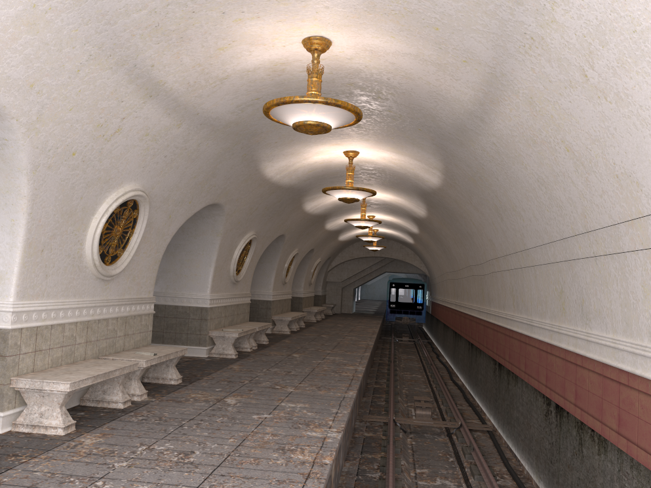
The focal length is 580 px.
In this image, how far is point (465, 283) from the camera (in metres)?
15.5

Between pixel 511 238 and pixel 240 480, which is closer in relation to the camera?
pixel 240 480

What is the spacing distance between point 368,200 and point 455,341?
5.78m

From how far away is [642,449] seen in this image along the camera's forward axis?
14.8ft

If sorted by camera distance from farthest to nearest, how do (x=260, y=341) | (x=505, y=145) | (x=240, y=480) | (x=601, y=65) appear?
(x=260, y=341), (x=505, y=145), (x=240, y=480), (x=601, y=65)

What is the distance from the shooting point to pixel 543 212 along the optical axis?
6.60 meters

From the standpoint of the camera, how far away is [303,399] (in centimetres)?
777

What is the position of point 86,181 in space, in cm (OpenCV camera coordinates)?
(-254, -66, 618)

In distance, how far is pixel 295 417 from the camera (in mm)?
6732

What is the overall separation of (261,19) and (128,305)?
14.6 feet

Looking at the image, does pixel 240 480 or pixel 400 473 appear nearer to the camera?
pixel 240 480

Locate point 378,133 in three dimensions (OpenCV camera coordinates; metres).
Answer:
(0.84, -1.74, 9.18)

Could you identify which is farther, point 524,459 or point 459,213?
point 459,213

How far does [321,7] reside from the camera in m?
5.17

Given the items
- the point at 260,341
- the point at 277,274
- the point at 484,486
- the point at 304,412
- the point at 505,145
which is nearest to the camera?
the point at 505,145

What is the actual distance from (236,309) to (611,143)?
10451 millimetres

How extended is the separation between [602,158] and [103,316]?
5.89 m

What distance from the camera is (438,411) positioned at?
509 inches

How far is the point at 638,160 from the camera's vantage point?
13.2 ft

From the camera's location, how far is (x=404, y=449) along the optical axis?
31.1 ft

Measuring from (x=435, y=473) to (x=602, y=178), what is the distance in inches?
219

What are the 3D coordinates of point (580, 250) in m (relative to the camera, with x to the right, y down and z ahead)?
(2.56, 0.07, 5.82)

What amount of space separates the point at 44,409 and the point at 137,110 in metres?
3.10
